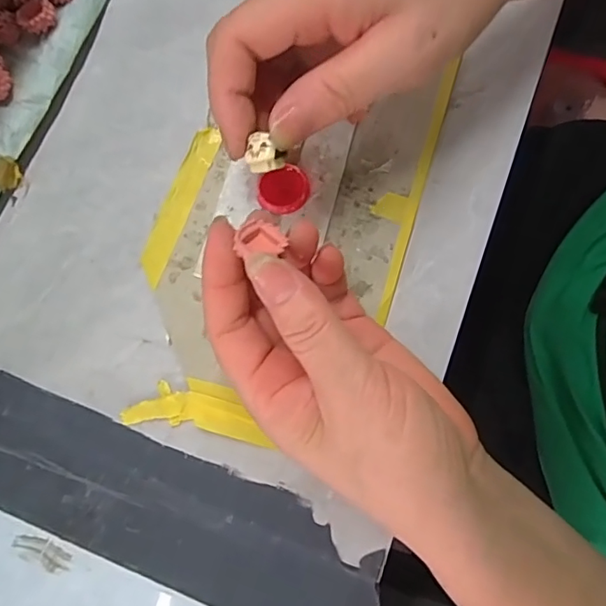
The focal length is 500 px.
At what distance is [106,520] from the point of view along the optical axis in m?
0.24

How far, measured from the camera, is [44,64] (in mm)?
270

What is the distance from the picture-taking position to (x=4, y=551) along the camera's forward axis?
0.24 meters

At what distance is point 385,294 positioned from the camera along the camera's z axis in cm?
25.0

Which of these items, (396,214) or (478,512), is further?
(396,214)

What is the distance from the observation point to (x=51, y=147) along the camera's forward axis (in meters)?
0.28

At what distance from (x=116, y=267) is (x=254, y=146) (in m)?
0.11

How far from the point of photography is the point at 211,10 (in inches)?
10.98

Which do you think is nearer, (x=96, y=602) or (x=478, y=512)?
(x=478, y=512)

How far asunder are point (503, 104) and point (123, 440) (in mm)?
259

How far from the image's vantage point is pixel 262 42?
180 mm

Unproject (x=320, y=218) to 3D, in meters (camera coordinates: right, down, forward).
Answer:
(0.009, -0.045, 0.257)

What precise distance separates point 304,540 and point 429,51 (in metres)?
0.21

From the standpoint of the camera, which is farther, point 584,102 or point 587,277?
point 584,102

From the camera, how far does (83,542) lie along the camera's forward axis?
24.2 cm

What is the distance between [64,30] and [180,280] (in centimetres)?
15.9

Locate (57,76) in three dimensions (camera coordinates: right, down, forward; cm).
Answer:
(-13.6, -12.7, 27.2)

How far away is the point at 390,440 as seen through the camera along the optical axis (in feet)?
0.59

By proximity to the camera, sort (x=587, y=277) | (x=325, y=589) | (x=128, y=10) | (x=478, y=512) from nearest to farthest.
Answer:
(x=478, y=512) < (x=325, y=589) < (x=128, y=10) < (x=587, y=277)

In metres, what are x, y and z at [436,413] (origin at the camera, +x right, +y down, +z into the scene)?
(0.050, 0.040, 0.191)

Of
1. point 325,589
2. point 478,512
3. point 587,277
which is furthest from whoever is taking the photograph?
point 587,277

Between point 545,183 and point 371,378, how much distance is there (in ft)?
1.11

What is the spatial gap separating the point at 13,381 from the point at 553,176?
43.0cm
